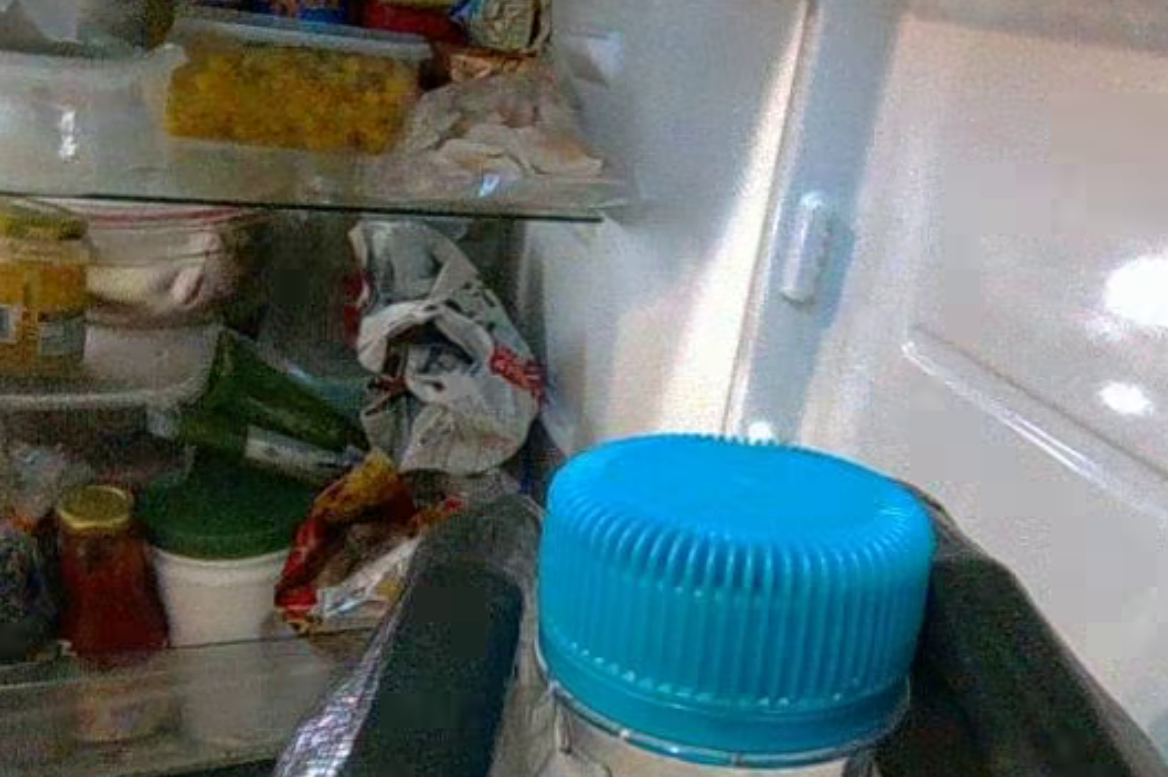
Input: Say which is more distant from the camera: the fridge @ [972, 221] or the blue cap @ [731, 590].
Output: the fridge
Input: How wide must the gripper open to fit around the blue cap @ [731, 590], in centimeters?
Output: approx. 2.9cm
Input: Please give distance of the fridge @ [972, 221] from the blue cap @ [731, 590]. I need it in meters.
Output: approx. 0.206m
